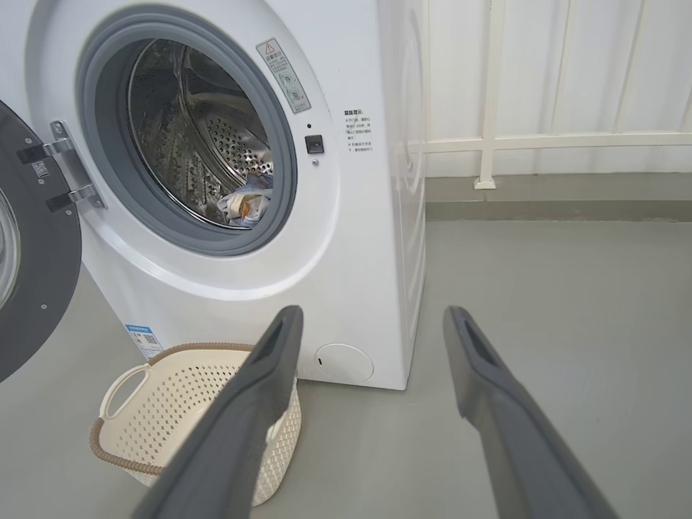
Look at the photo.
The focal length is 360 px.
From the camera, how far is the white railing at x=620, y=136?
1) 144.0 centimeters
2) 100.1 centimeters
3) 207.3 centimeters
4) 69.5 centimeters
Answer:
2) 100.1 centimeters
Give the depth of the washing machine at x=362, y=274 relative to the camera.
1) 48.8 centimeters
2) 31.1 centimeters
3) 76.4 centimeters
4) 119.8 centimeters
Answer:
1) 48.8 centimeters
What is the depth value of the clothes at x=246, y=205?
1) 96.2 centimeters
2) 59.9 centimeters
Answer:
2) 59.9 centimeters
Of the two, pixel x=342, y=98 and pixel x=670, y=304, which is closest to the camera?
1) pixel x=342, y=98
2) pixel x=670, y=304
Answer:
1) pixel x=342, y=98
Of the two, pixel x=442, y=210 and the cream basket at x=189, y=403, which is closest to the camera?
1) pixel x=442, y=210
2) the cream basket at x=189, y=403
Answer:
2) the cream basket at x=189, y=403
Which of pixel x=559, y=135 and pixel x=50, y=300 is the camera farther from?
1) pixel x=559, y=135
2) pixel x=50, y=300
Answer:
1) pixel x=559, y=135
